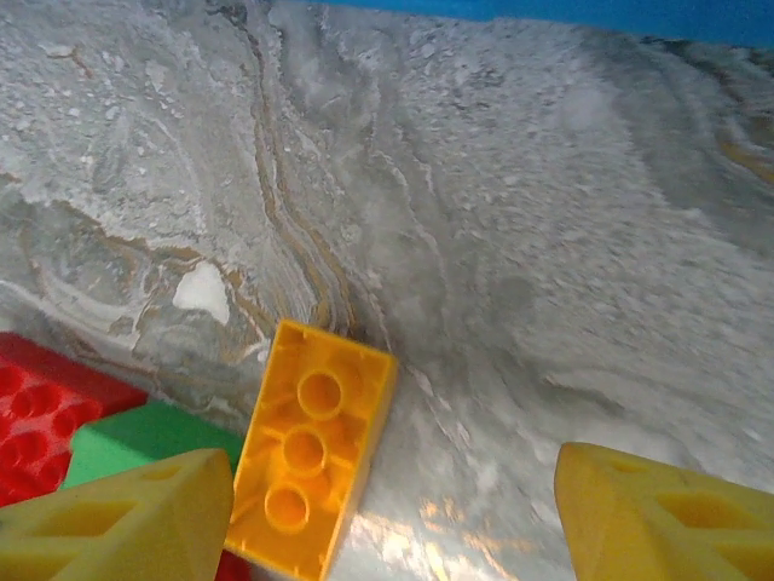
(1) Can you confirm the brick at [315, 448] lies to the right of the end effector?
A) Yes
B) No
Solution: B) No
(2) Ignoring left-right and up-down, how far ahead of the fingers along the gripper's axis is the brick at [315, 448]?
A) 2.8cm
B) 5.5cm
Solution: A) 2.8cm
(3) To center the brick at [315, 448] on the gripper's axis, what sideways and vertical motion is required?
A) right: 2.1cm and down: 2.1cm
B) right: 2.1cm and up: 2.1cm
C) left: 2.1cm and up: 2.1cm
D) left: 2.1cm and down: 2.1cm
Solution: D) left: 2.1cm and down: 2.1cm
